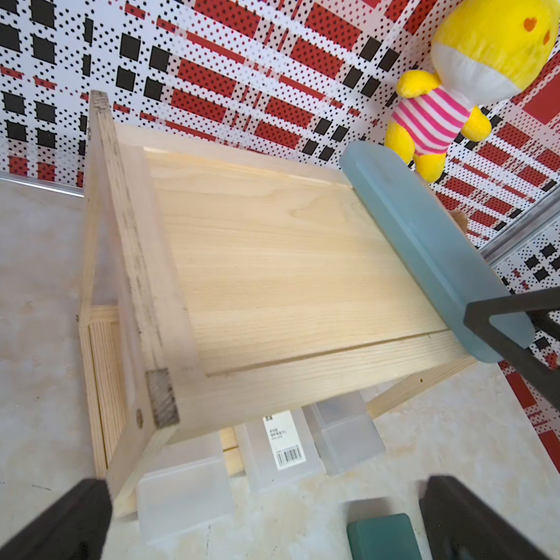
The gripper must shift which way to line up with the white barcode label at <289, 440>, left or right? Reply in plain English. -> The answer is right.
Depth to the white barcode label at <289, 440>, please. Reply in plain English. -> It's roughly 13.1 in from the lens.
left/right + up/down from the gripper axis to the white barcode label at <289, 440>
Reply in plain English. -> Move the gripper 0.9 in to the right and 6.9 in down.
